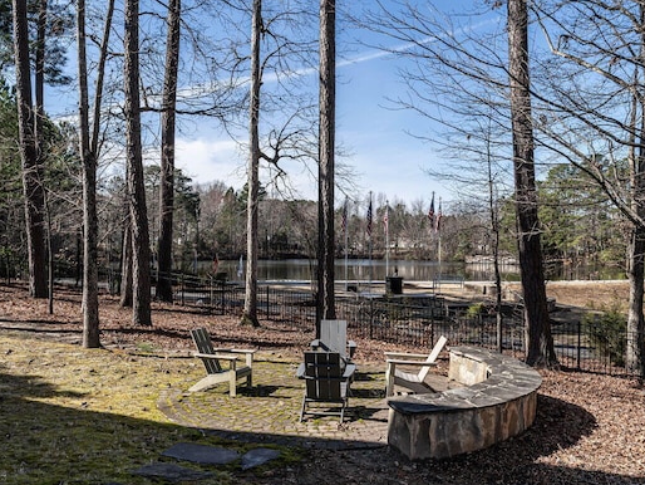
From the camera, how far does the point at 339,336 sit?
846 centimetres

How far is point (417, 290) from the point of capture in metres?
30.2

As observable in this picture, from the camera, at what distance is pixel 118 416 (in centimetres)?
593

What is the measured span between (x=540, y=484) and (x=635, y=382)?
634cm

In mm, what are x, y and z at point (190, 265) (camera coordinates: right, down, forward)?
(-8793, 1557, 36921)

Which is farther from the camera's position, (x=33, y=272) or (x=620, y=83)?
(x=33, y=272)

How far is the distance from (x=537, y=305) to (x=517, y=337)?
6455mm

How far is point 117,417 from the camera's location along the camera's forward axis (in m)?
5.87

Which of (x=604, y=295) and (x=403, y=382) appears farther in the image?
(x=604, y=295)

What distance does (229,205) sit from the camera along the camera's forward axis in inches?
2575

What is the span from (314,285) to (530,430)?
1726 cm

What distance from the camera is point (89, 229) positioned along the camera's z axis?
30.3 ft

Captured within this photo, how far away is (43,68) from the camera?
22.8 metres

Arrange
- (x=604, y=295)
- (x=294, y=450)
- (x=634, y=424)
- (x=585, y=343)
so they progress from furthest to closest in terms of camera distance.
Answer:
(x=604, y=295), (x=585, y=343), (x=634, y=424), (x=294, y=450)

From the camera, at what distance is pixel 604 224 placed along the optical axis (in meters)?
8.17

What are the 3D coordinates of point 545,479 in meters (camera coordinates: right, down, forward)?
(1.93, 2.05, 4.78)

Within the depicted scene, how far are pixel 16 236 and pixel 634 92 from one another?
26654 millimetres

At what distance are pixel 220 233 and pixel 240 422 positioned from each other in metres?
61.8

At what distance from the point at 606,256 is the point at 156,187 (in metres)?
18.7

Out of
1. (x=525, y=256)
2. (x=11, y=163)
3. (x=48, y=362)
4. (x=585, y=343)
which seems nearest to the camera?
(x=48, y=362)

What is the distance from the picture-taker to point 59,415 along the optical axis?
580cm

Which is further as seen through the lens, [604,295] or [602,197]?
[604,295]

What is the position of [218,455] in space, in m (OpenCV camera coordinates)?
(-0.91, 1.86, 4.82)
